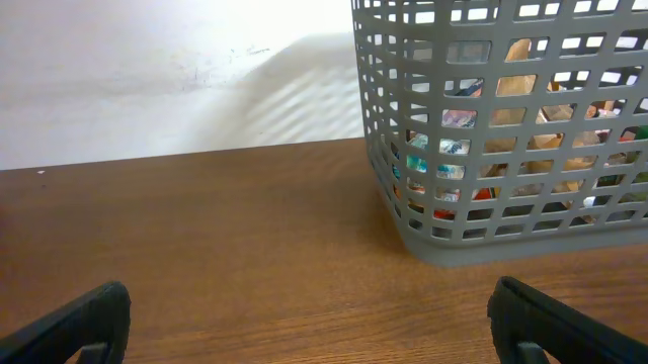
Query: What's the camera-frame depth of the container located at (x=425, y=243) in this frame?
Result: Maybe 32.0 cm.
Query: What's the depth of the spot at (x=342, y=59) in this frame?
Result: Maybe 55.2 cm.
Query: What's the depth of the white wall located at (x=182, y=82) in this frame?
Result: Maybe 54.1 cm.
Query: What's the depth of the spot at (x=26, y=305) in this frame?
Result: Maybe 31.9 cm.
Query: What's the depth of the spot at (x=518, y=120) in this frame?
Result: Maybe 23.7 cm.
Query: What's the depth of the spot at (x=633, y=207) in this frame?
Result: Maybe 29.6 cm.
